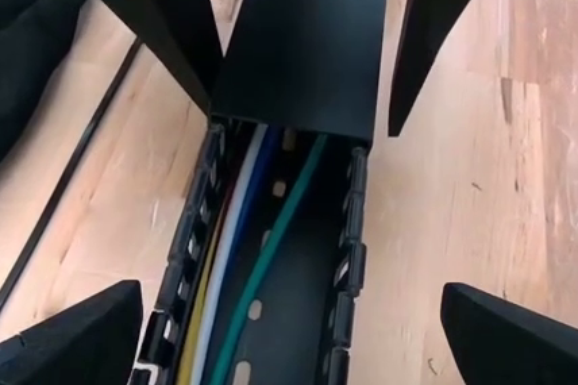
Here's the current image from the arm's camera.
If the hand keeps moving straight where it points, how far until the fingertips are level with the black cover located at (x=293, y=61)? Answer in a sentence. The fingertips would draw level with the black cover located at (x=293, y=61) after a forward move of 0.052 m.
